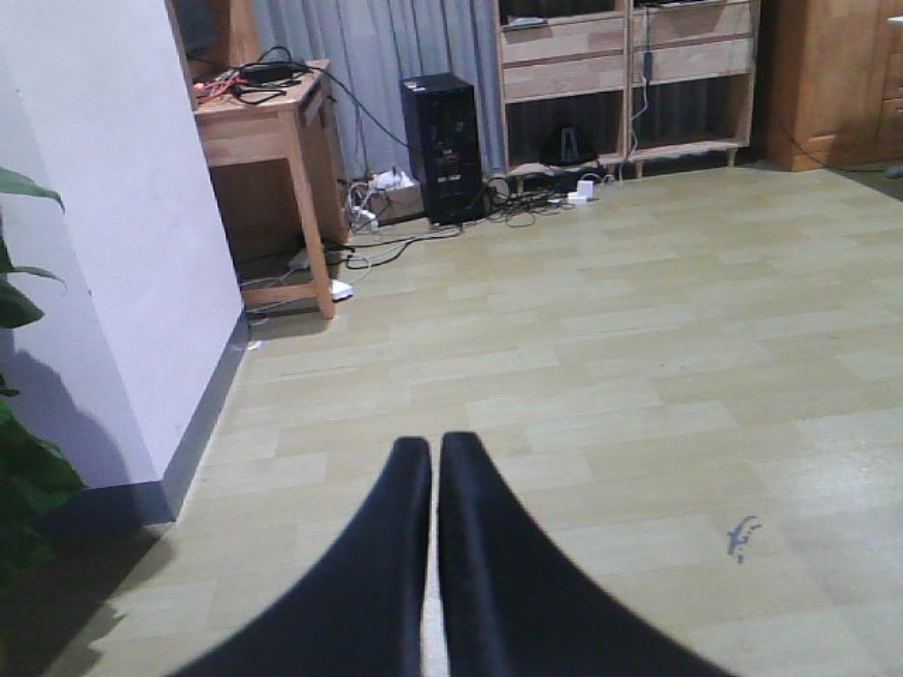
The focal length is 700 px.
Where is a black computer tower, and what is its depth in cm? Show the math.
Location: (438, 102)
Endpoints: (435, 75), (453, 221)
Apparent span = √((453 − 435)² + (221 − 75)²) = 147 px
Actual span ≈ 64.3 cm
Depth = focal length × actual span / apparent span = 700 × 64.3 / 147 = 306.2 cm
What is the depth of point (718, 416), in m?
1.643
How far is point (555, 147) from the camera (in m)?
3.412
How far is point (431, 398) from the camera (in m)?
1.853
